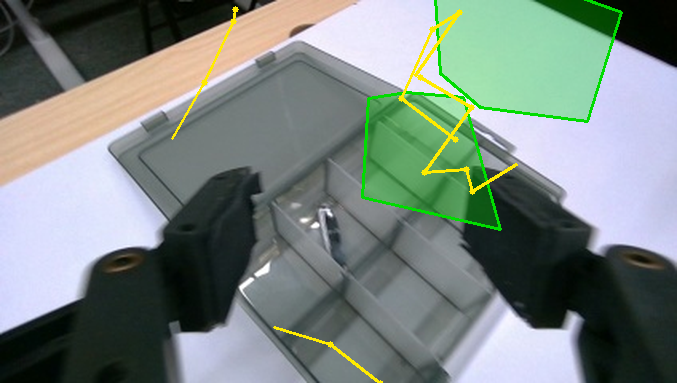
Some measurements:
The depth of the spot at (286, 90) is 0.310 m.
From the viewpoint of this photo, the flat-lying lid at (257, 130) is 0.284 m away.
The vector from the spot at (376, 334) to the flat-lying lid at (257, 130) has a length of 0.180 m.
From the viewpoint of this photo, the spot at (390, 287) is 0.228 m away.
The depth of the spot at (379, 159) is 0.274 m.
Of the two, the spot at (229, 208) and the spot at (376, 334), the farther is the spot at (376, 334).
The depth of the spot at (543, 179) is 0.235 m.
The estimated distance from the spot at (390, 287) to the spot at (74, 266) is 0.204 m.
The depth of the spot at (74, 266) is 0.220 m.
